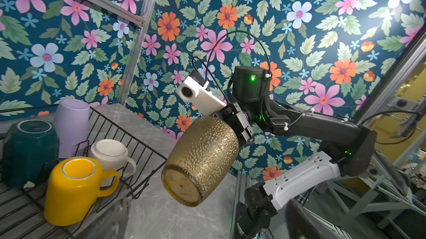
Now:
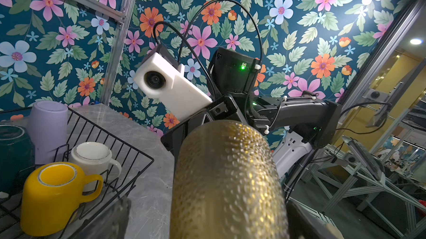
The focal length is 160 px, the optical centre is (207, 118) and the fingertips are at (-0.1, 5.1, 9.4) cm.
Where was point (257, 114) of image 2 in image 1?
[275, 114]
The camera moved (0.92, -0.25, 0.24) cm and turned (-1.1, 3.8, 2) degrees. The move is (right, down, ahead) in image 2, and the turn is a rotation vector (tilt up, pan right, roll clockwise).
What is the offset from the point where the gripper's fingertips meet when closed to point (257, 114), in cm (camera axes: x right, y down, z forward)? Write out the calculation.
Match in image 1: (275, 114)
Lens distortion: small
Without the rotation = (275, 114) rotated by (1.1, -3.8, -2) degrees = (263, 109)
Shift in x = 263 - 257 = 6 px, too small to triangulate
Depth: about 27.3 cm
Right of the camera: about 8.6 cm
Down from the camera: about -0.5 cm
From the fingertips = (right, down, depth) - fingertips = (8.6, -0.5, 27.3) - (-0.1, 5.1, 9.4) = (8.7, -5.6, 17.9) cm
Would the fingertips close on that exact spot? no
